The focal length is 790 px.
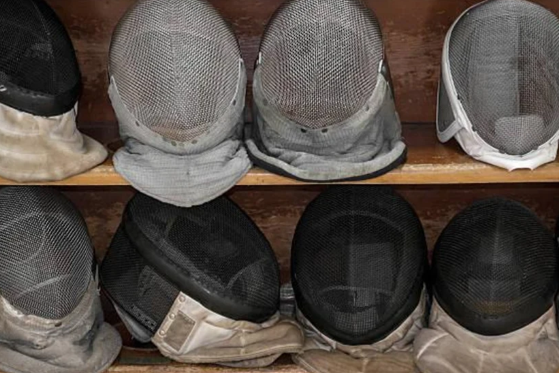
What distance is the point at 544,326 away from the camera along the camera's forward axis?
1.66 m

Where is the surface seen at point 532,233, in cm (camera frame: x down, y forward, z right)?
(10, 165, 53)

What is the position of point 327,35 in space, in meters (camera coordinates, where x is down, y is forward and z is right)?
(-0.28, 1.44, 0.09)

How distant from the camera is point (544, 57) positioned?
59.2 inches

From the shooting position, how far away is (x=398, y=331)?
5.56ft

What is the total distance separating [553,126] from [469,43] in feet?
0.74

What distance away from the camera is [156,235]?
1.63 metres

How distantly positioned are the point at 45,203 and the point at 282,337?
0.57 m

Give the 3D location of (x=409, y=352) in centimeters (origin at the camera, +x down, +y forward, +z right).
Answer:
(36, 171, 28)

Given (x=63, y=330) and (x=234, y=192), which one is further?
(x=234, y=192)

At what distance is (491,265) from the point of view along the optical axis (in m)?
1.61

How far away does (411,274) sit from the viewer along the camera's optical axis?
5.53 ft

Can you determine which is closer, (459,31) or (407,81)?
(459,31)

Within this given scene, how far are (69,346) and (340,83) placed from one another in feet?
2.55

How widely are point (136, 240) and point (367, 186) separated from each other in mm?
512

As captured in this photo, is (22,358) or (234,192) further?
(234,192)

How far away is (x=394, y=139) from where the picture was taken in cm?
155

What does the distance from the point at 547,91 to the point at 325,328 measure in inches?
26.0

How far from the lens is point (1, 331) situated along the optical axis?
5.32 ft

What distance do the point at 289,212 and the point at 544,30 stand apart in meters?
0.81

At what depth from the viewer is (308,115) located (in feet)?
4.78
